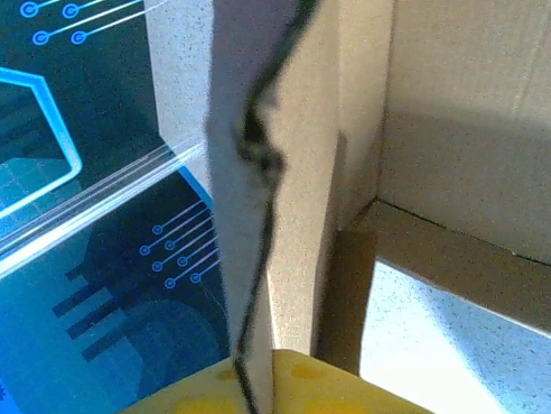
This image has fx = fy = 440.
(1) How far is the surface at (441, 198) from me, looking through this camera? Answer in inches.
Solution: 10 in
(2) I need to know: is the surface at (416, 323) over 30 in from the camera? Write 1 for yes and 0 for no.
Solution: 0
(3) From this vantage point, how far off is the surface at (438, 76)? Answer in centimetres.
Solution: 22 cm
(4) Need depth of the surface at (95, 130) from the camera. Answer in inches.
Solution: 25 in
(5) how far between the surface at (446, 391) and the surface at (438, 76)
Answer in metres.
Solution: 0.37 m
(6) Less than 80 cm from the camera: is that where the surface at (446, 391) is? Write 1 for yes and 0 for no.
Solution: 1
